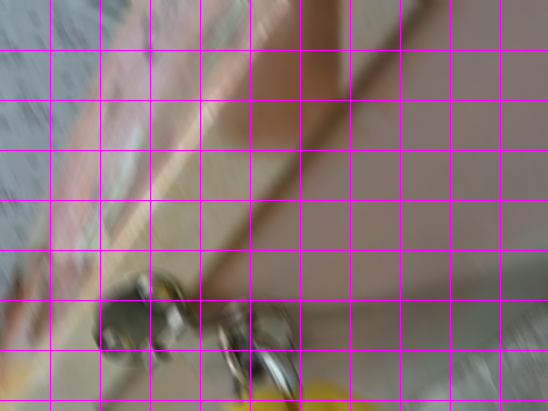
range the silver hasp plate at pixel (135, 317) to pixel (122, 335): 5 millimetres
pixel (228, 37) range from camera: 78 millimetres
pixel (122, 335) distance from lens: 95 millimetres
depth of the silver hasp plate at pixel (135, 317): 93 millimetres
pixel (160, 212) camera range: 82 millimetres
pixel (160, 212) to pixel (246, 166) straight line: 15 millimetres
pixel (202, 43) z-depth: 91 millimetres
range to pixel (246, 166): 79 millimetres
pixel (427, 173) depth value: 85 millimetres
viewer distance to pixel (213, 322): 101 millimetres
